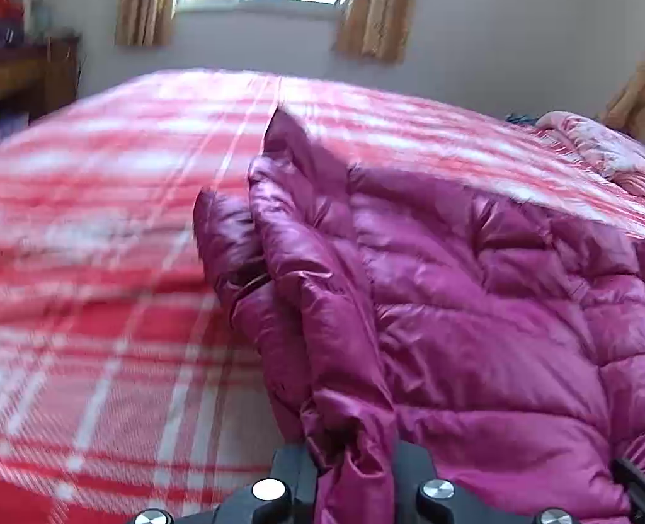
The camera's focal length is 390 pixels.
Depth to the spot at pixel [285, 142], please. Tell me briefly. That's 234 mm.
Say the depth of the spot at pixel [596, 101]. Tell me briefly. It's roughly 1733 mm from the lens.
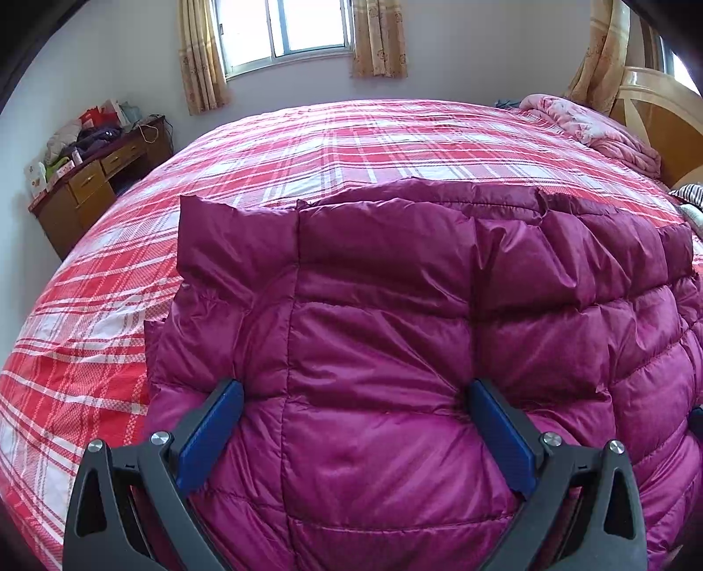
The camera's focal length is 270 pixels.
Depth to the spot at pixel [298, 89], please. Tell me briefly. That's 1417 mm.
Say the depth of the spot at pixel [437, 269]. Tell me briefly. It's roughly 105 mm from the lens.
